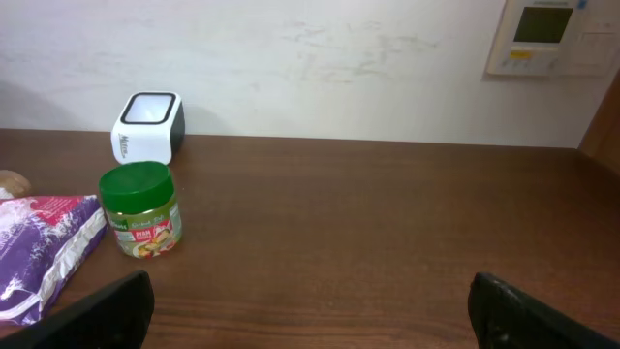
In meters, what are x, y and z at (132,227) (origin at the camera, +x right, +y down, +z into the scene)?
(-0.172, 0.053, 0.307)

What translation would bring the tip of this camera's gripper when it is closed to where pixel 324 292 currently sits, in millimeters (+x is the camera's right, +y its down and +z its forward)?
(17, 80, 210)

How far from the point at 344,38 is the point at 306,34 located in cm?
6.6

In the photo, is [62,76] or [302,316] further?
[62,76]

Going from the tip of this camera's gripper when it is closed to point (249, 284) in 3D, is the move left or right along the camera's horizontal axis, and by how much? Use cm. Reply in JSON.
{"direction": "left", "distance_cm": 5.7}

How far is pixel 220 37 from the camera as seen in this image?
0.541 m

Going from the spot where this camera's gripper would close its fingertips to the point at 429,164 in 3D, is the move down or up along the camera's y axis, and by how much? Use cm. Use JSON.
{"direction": "up", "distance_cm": 5.1}

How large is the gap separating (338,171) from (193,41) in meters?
0.338

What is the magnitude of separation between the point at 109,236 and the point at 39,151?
316 millimetres

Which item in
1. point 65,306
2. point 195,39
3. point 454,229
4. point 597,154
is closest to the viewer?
point 65,306

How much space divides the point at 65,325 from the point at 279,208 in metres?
0.358

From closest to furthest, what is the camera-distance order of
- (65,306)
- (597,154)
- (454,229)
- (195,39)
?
(65,306)
(454,229)
(195,39)
(597,154)

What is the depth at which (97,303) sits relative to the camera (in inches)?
2.84

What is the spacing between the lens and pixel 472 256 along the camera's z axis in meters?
0.357

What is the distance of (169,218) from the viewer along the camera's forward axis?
1.070ft

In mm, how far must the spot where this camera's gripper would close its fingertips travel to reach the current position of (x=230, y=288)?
235

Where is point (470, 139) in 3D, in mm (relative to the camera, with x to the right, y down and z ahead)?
(333, -70, 638)

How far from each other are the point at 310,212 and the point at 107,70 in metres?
0.465

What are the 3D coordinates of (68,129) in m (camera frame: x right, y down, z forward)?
(-0.479, -0.088, 0.625)

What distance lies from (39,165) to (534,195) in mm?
783

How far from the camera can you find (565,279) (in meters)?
0.333

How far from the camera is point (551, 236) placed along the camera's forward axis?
396 mm

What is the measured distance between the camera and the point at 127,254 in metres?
0.331

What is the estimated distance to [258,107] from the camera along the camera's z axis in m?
0.604

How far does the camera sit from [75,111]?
0.607 meters

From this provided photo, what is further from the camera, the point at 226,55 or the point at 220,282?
the point at 226,55

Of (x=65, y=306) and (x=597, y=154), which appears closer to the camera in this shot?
(x=65, y=306)
